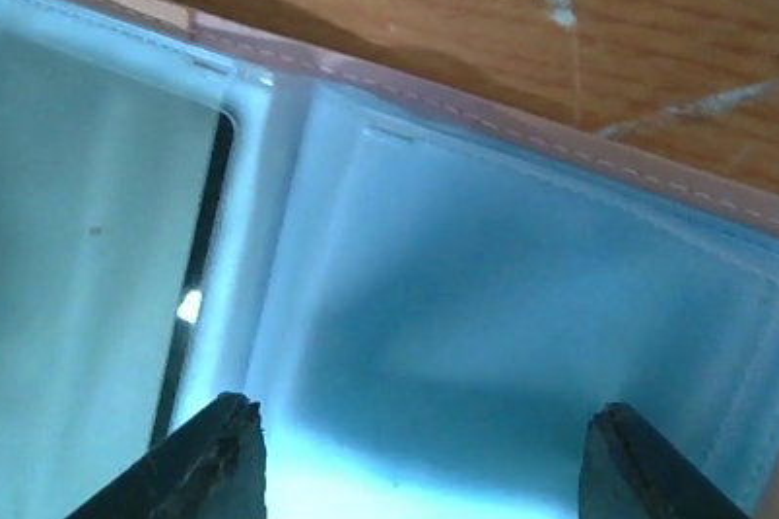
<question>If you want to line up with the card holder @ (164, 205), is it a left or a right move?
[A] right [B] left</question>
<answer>[B] left</answer>
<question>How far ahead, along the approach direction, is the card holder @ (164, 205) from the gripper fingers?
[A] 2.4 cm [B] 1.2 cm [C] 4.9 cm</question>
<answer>[A] 2.4 cm</answer>
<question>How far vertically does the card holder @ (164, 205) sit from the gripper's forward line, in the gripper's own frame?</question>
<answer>up: 1.9 cm</answer>
